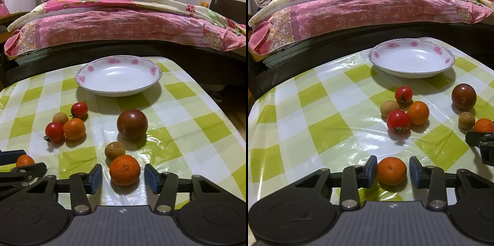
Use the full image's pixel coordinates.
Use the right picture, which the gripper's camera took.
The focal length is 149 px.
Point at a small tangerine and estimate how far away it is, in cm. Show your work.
Pixel: (391, 171)
Edges: (391, 186), (392, 156)
Apparent span = √((392 − 391)² + (186 − 156)²) = 30 px
Physical span ≈ 3.0 cm
Depth = focal length × physical span ÷ apparent span = 149 × 3.0 ÷ 30 = 14.9 cm
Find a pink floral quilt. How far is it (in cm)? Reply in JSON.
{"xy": [362, 14], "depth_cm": 30.0}
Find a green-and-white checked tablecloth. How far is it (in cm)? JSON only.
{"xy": [322, 110], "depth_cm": 22.7}
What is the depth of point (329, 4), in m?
0.256
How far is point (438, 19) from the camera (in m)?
0.400
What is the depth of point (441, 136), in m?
0.192
